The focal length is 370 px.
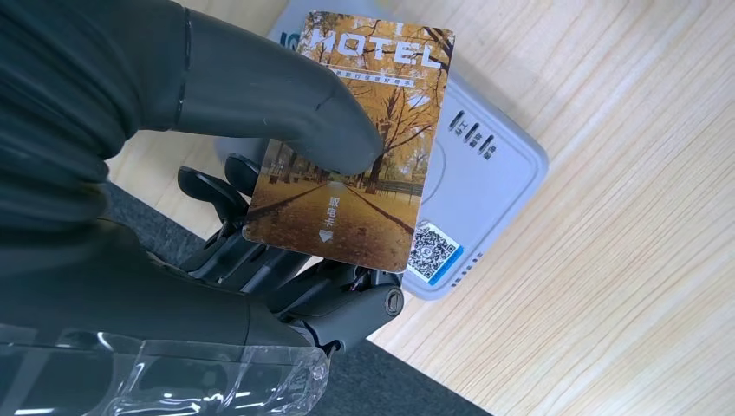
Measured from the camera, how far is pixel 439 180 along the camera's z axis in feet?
0.50

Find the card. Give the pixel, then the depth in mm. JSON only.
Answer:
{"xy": [397, 181], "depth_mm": 128}

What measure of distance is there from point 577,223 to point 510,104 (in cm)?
7.4

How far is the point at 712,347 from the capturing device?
223 millimetres

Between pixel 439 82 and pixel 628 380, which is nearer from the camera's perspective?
pixel 439 82

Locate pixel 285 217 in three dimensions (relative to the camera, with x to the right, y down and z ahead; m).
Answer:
(-0.028, 0.002, 0.130)

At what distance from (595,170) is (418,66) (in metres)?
0.12

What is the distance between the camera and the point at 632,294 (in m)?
0.21

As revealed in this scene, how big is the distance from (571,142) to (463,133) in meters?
0.07

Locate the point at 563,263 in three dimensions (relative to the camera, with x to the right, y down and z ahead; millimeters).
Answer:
(108, 28, 203)

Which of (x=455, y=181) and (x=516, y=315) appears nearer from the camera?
(x=455, y=181)

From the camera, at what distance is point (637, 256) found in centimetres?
20.2

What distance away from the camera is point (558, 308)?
0.21 meters

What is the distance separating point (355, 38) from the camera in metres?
0.14

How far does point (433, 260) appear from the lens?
0.16 m

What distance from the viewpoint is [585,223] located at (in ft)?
0.64

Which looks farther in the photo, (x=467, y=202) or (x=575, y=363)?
(x=575, y=363)

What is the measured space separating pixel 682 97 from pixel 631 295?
108 mm
